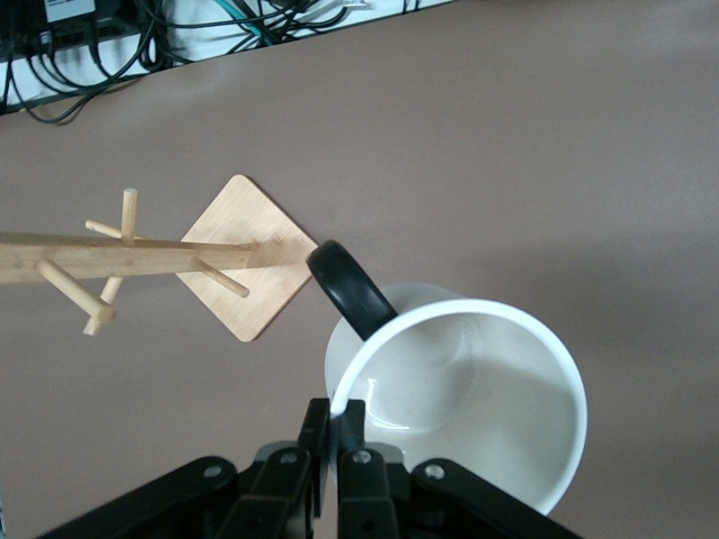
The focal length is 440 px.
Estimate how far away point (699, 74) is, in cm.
46.3
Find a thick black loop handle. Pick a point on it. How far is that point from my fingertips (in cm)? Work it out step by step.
Where the fingertips would meet: at (335, 438), depth ≈ 16.4 cm
Thick black loop handle: at (353, 292), depth ≈ 15.9 cm
Forward = object depth − fingertip depth = 15.9 − 16.4 = -0.5 cm
Right of the fingertips ≈ 0.7 cm
Down from the fingertips ≈ -5.6 cm
Straight-line distance = √(forward² + right² + down²) = √((-0.5)² + 0.7² + (-5.6)²) = 5.7 cm
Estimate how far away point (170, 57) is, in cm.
56.8
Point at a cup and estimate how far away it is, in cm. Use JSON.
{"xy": [465, 381], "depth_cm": 22.6}
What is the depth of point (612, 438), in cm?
49.3
